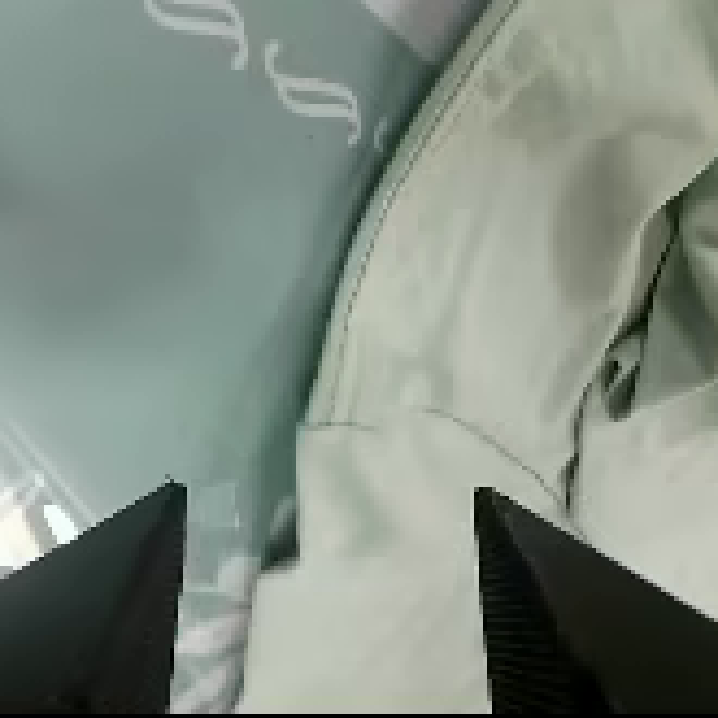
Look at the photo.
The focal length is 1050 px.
what's the real distance point (685,171) to point (441,624)
Measure in inches. Number only.

7.0

Depth estimate for point (324,432), please. Measure in inches. Number only.

10.5

In terms of distance from the camera, by what margin does point (393,572) exceed point (389,97) (inches)? Number only.

4.4

Not the pixel distance, the real one: how far is point (232,89) from point (389,97) (inches)? Number only.

1.7

checking depth order, point (137,71) or point (441,624) nearer the camera?

point (137,71)

Distance of point (232,89) from the lens (inches)? Number only.

7.5

How far back from the lens is point (685,171) (inches)? Number only.

12.5

Point (393,572) from point (137,71), distance (inches)? Number only.

7.9

